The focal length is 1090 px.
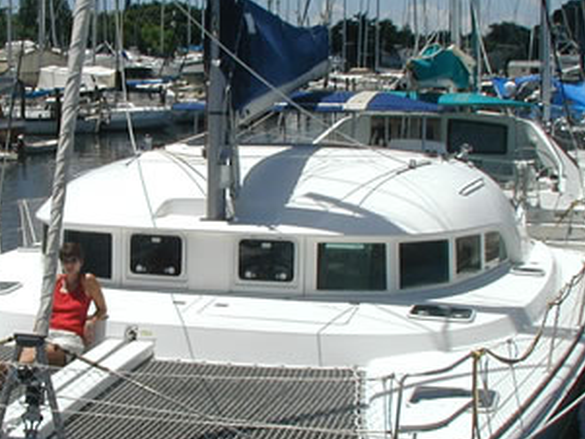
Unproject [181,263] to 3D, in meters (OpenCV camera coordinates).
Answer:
(-0.96, 0.38, 9.38)

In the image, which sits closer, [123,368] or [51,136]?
[123,368]

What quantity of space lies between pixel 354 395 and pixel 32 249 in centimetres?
474

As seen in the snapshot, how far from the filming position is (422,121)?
16957 mm

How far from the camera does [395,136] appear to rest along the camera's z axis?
17162 mm

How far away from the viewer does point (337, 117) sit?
754 inches

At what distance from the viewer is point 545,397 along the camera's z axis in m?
7.85

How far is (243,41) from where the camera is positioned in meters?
9.79

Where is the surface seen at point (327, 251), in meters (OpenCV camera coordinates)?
(0.29, 0.27, 9.17)

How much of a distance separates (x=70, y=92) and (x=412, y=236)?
3411mm

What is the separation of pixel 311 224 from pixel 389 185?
1128 mm

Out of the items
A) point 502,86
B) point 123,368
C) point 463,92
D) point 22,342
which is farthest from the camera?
point 502,86

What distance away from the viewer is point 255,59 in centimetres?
996

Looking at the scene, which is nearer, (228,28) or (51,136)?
(228,28)

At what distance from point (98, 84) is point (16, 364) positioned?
49.0 meters

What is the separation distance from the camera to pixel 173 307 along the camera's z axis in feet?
29.2

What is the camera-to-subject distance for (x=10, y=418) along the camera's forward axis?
6.97m

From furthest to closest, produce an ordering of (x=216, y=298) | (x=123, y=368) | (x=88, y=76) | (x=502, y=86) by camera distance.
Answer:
(x=88, y=76), (x=502, y=86), (x=216, y=298), (x=123, y=368)

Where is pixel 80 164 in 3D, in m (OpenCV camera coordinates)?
(-8.07, -2.12, 41.02)

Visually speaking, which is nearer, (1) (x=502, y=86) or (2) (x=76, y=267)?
(2) (x=76, y=267)

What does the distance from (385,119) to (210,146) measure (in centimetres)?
808

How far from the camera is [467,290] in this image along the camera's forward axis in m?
9.64

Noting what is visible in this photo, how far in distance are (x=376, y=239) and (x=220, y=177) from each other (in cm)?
144
